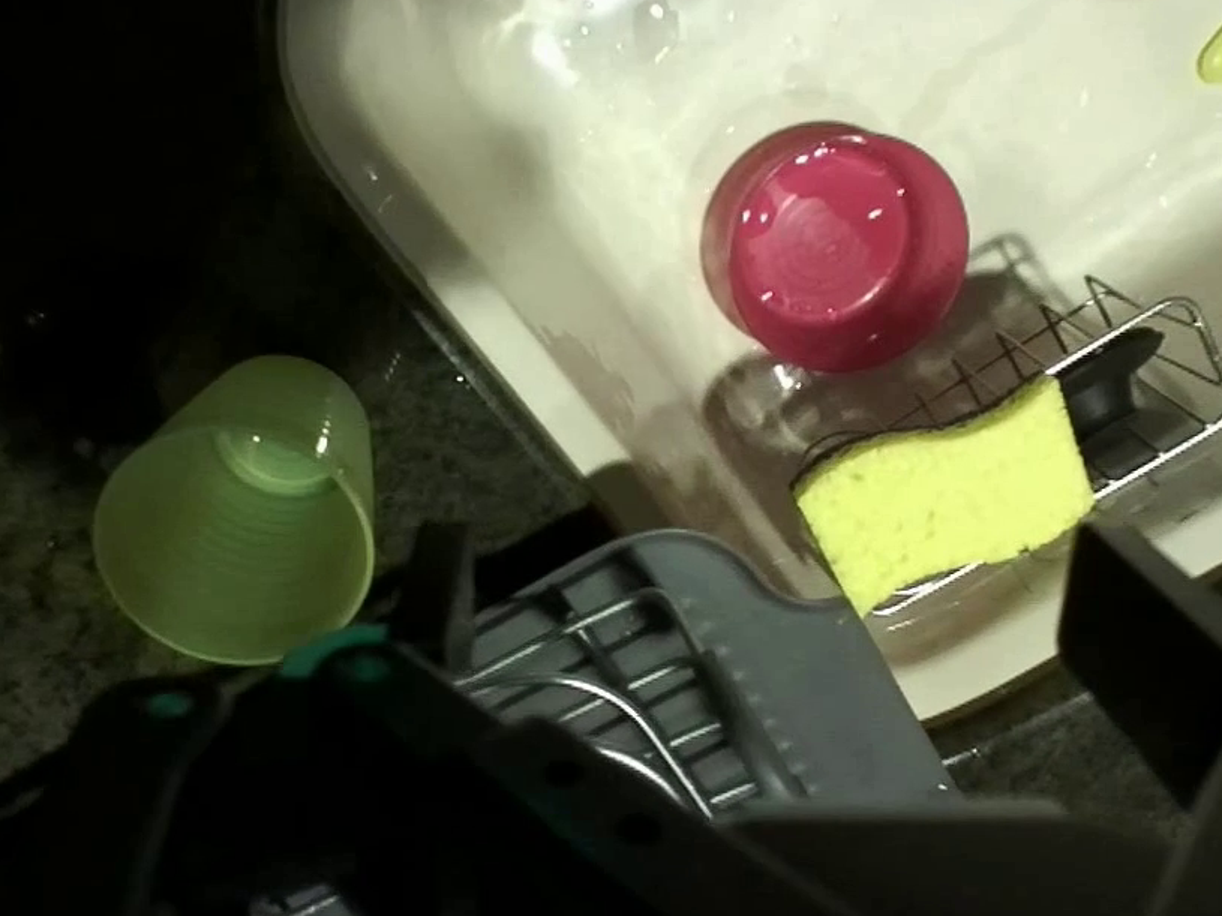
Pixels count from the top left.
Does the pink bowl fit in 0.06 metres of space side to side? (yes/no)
No.
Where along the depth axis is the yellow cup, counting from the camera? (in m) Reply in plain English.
The camera is 0.312 metres from the yellow cup.
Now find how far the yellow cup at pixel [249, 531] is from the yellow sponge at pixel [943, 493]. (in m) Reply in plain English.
Approximately 0.291 metres.
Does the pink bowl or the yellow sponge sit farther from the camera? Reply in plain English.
The farther one is the pink bowl.
